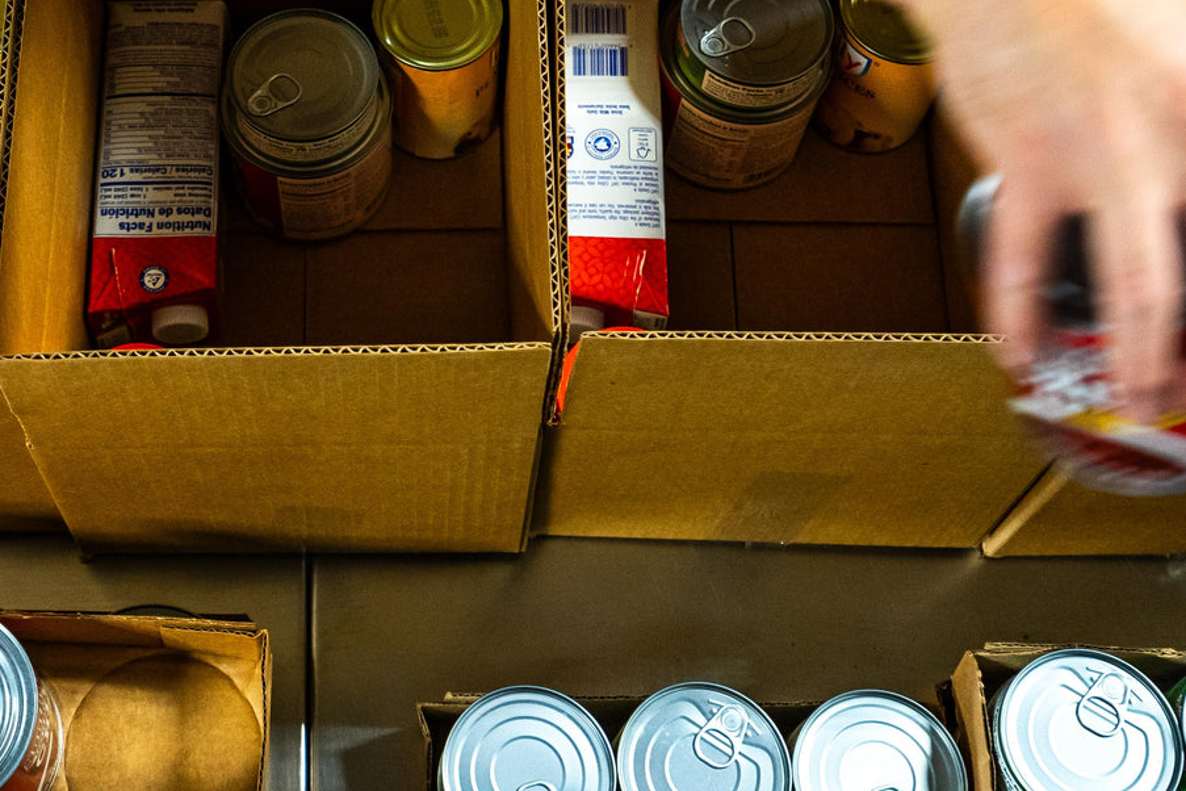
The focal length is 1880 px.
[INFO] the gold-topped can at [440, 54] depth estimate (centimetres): 90
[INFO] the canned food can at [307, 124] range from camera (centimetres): 88
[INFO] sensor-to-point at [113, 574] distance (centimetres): 90
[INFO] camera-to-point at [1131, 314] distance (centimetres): 54
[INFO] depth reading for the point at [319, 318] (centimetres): 93
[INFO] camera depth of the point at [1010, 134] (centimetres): 56
